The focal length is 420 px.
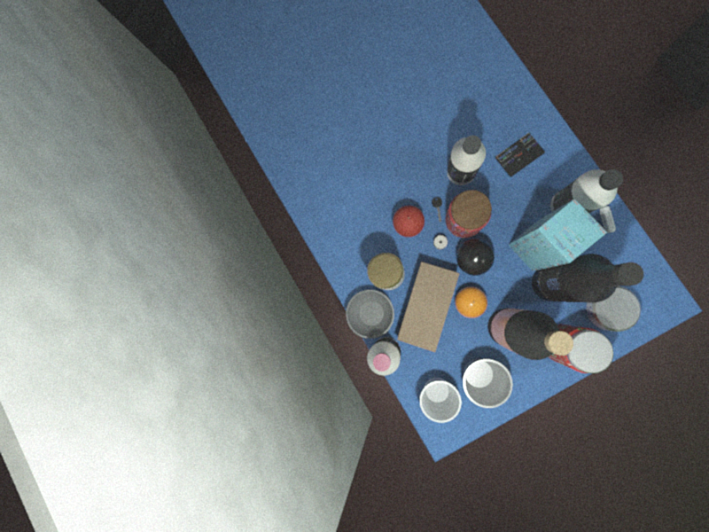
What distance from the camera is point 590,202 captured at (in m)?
0.696

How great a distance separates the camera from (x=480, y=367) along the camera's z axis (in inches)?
32.55

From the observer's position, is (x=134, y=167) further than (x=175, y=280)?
Yes

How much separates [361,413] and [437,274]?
2.822ft

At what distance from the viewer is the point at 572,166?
836 mm

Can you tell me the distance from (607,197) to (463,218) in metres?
0.231

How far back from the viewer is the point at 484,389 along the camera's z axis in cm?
80.9

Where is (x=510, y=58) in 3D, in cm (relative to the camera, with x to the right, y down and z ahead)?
(32.7, -43.3, 86.9)

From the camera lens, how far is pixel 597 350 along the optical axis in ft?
2.218

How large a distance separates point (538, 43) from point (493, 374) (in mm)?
1423

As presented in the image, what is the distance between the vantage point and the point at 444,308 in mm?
793

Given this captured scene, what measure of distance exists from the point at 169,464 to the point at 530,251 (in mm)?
658

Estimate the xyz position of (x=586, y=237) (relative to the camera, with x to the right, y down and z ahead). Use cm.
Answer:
(35.4, -4.4, 63.4)

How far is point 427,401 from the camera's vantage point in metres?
0.813

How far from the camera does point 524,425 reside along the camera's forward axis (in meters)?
1.525

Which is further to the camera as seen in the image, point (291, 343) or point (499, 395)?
point (291, 343)

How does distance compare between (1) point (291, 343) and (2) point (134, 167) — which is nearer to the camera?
(2) point (134, 167)
